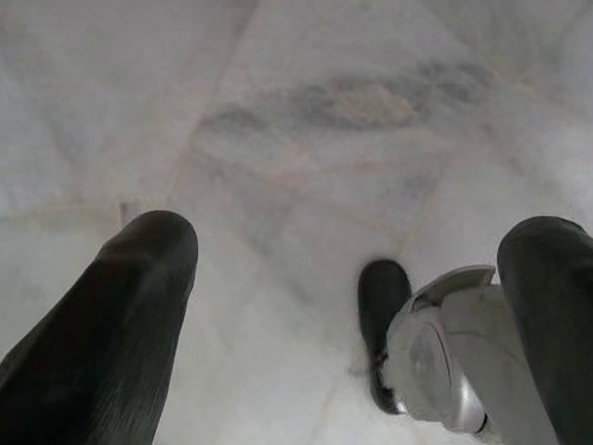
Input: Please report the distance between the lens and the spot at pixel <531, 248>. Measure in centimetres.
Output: approx. 9.0 centimetres
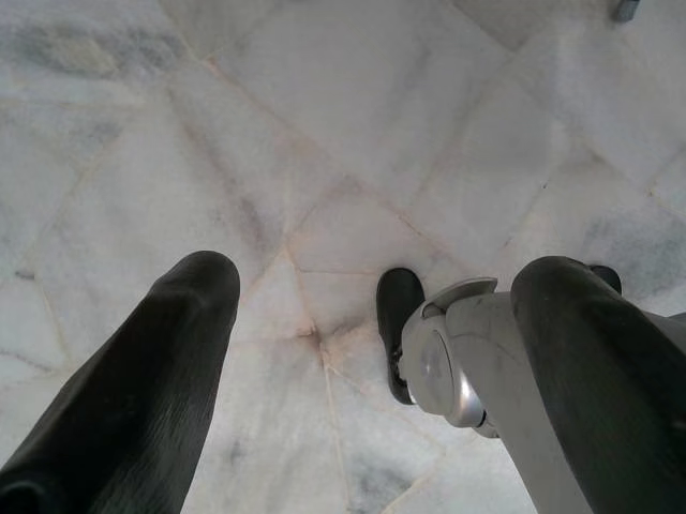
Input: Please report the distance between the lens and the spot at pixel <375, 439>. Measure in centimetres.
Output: approx. 61.1 centimetres
